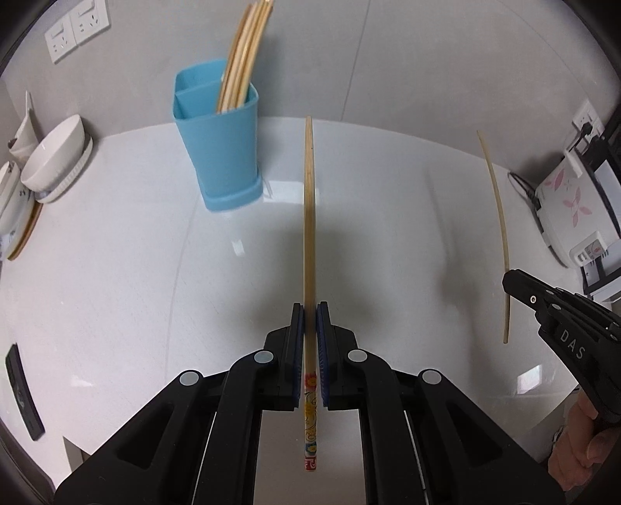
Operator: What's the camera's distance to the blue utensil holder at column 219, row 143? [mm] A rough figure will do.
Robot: 184 mm
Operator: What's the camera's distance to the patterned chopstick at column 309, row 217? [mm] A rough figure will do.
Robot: 133 mm
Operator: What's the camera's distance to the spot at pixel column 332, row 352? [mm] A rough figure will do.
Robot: 81 mm
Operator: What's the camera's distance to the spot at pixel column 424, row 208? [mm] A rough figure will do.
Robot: 307 mm
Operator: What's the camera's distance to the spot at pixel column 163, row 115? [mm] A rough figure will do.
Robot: 320 mm
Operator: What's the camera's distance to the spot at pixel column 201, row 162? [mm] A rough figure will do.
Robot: 201 mm
